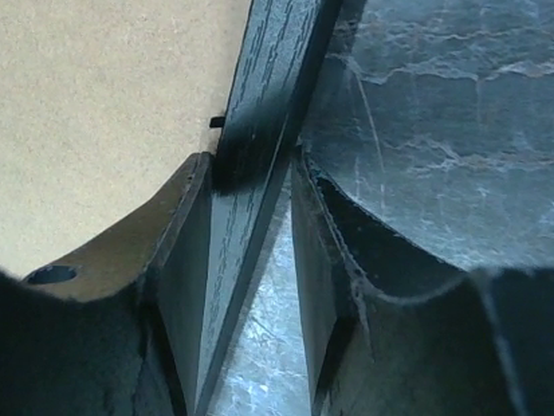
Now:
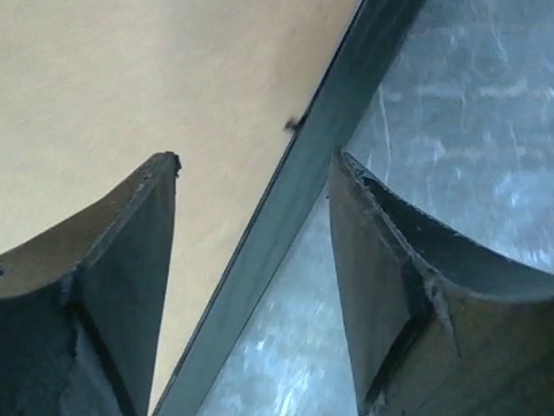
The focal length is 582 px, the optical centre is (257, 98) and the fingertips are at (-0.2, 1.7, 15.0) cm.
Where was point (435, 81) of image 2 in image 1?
[431, 54]
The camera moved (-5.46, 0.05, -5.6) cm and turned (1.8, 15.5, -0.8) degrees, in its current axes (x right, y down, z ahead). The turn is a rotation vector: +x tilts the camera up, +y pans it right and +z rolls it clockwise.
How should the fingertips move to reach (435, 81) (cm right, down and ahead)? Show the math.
In image 1: (431, 54)
Lens distortion: small
With the camera's turn undone = (431, 54) rotated by (-1.8, -15.5, 0.8) degrees = (269, 75)
Disparity in x = 269 - 435 = -166 px
Pixels from centre = 269 - 257 = 12 px
Depth = (focal length · move right - pixels from centre · move ahead) / disparity = (582 · (-5.46) - 12 · (-5.6)) / (-166) = (-3177.72 - (-67.2)) / (-166) = -3110.52 / (-166) = 18.7 cm
Right of the camera = (x - centre x) · depth / focal length = (435 - 257) · 18.7 / 582 = 5.7 cm
Down from the camera = (y - centre y) · depth / focal length = (81 - 98) · 18.7 / 582 = -0.5 cm
From the fingertips = (right, down, depth) - fingertips = (5.7, -0.5, 18.7) - (-0.2, 1.7, 15.0) = (5.9, -2.2, 3.7) cm
If I closed now, would that point be between the fingertips? no
